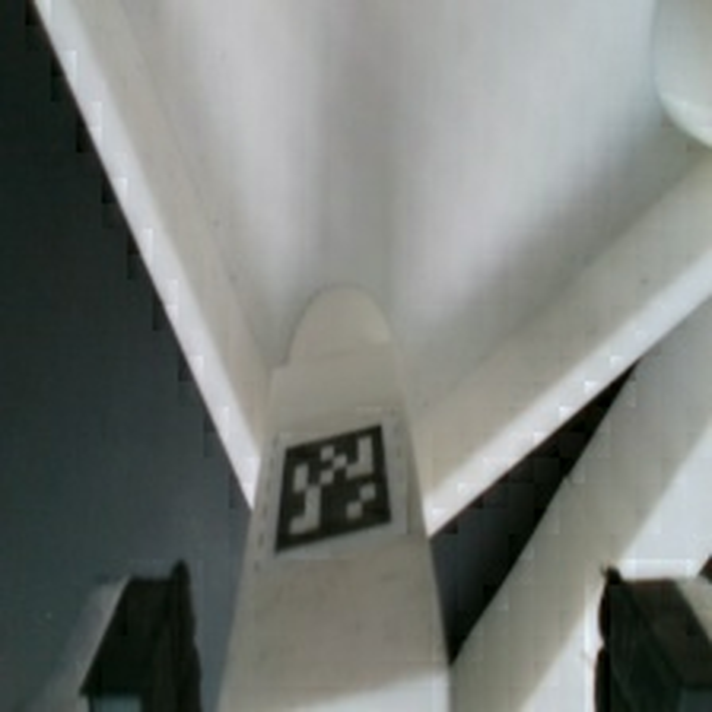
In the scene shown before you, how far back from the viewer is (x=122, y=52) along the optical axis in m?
0.127

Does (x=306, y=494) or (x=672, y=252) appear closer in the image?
(x=306, y=494)

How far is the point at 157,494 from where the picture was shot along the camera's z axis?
0.534 feet

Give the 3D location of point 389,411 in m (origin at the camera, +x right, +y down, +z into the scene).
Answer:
(0.006, 0.007, 0.108)

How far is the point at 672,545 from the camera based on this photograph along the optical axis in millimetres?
142

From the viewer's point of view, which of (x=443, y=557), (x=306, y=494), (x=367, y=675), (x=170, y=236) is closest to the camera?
(x=367, y=675)

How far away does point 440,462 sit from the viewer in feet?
0.471

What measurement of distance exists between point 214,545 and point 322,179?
7.9cm

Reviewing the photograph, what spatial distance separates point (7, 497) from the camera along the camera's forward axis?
16.0cm

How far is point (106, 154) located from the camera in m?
0.117

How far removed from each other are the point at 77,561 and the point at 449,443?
0.124 meters

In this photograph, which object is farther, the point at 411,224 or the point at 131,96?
the point at 411,224

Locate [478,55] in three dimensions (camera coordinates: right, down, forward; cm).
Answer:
(3.2, -4.5, 13.7)

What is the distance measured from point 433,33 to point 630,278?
6.5 cm

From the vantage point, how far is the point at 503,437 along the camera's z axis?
133 millimetres

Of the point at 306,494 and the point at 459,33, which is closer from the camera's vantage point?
the point at 306,494

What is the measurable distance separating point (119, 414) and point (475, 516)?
0.383 feet

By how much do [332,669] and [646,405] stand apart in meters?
0.125

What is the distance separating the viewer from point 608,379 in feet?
0.426

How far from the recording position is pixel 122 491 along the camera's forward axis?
16.2 centimetres

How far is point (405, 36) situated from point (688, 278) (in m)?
0.080

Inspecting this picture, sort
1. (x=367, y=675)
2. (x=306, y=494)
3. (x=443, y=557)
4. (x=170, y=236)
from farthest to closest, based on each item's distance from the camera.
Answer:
(x=443, y=557)
(x=170, y=236)
(x=306, y=494)
(x=367, y=675)

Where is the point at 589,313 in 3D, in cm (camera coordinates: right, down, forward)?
(6.2, -0.6, 13.8)
